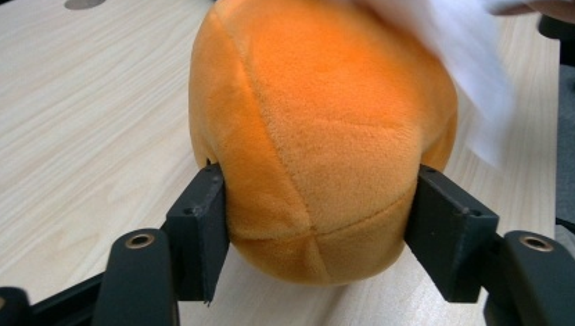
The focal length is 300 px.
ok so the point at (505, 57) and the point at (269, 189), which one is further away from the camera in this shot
The point at (505, 57)
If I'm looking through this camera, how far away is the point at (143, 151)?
217 millimeters
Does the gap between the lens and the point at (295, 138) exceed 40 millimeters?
Yes
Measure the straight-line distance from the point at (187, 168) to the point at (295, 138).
148 millimeters
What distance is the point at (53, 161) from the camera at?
213 millimeters
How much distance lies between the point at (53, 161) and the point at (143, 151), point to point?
63 millimeters
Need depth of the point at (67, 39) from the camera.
315 millimeters
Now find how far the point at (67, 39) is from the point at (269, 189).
357 millimeters
